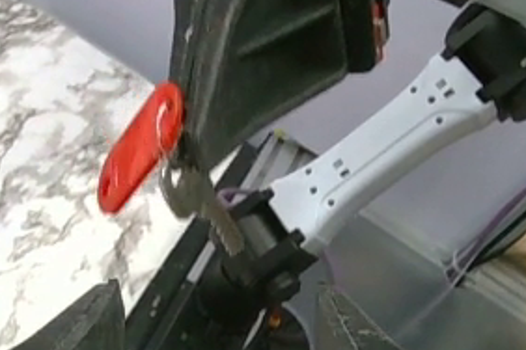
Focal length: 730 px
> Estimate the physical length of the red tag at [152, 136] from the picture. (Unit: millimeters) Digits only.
39
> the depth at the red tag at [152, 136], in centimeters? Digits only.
19.2
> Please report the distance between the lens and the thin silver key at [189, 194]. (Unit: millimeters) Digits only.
202
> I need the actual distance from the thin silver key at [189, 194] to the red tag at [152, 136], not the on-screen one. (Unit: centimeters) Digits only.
2.0
